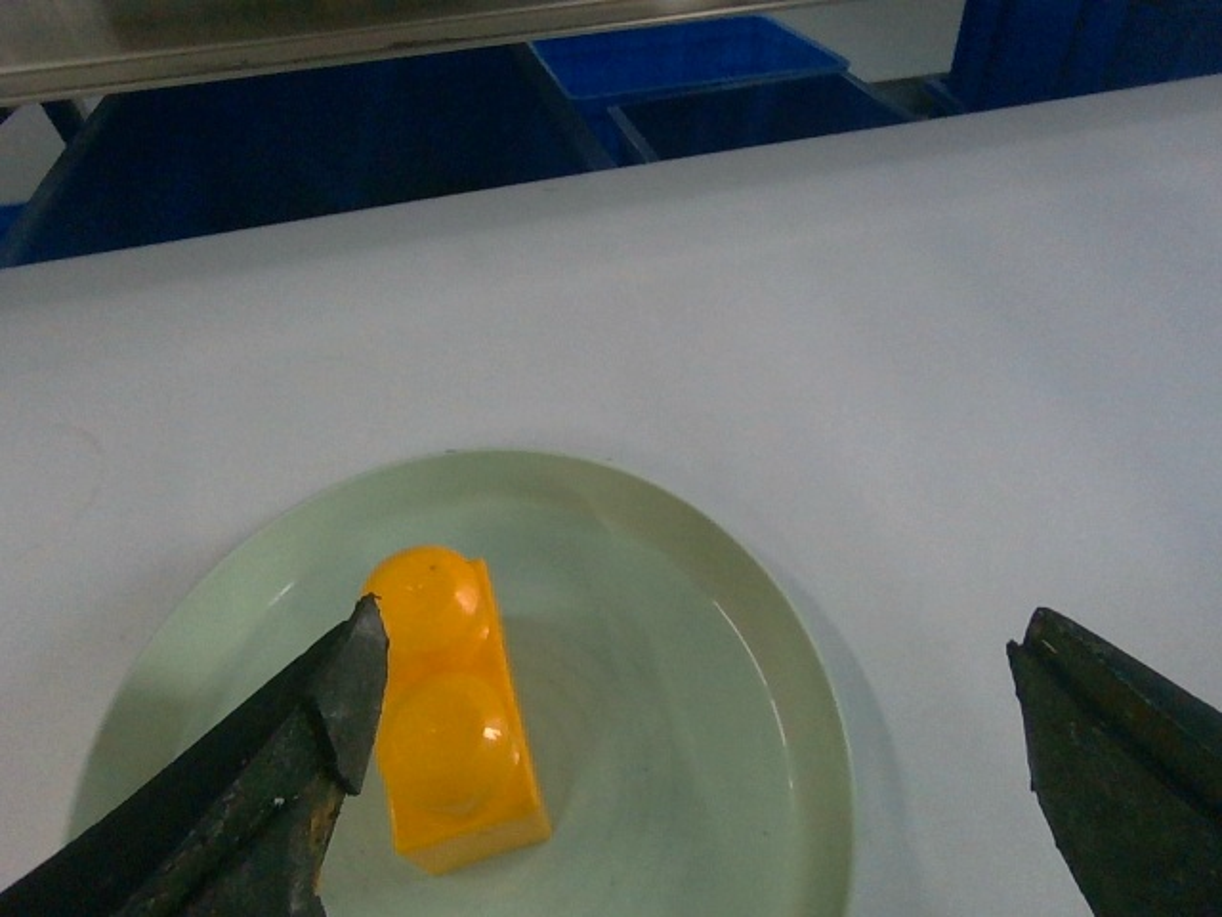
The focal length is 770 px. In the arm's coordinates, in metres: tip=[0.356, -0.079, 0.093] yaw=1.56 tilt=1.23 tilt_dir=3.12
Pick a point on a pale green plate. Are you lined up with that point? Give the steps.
Pale green plate: at (764, 652)
Going straight down, the gripper lands at: (669, 863)
Gap right in the image: about 0.028 m
Gap up in the image: about 0.050 m
Image right, in the arm's axes = (cos(yaw), sin(yaw)) = (cos(1.56), sin(1.56)) = (0.011, 1.000)
Image up, in the arm's axes = (-sin(yaw), cos(yaw)) = (-1.000, 0.011)
Move = gap right * image right + gap up * image up = 0.028 * (0.011, 1.000) + 0.050 * (-1.000, 0.011) = (-0.050, 0.029) m
Goal = tip + move = (0.356, -0.079) + (-0.050, 0.029) = (0.306, -0.050) m
Distance to move = sqrt((-0.050)^2 + 0.029^2) = 0.058 m
Lined up (within 0.02 m)? 0.058 >= 0.02, so no
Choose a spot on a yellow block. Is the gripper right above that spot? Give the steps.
Yellow block: at (449, 713)
Going straight down, the gripper lands at: (669, 863)
Gap right in the image: about -0.044 m
Gap up in the image: about 0.016 m
Image right, in the arm's axes = (cos(yaw), sin(yaw)) = (cos(1.56), sin(1.56)) = (0.011, 1.000)
Image up, in the arm's axes = (-sin(yaw), cos(yaw)) = (-1.000, 0.011)
Move = gap right * image right + gap up * image up = -0.044 * (0.011, 1.000) + 0.016 * (-1.000, 0.011) = (-0.016, -0.044) m
Goal = tip + move = (0.356, -0.079) + (-0.016, -0.044) = (0.340, -0.123) m
Distance to move = sqrt((-0.016)^2 + (-0.044)^2) = 0.047 m
Lined up (within 0.02 m)? 0.047 >= 0.02, so no
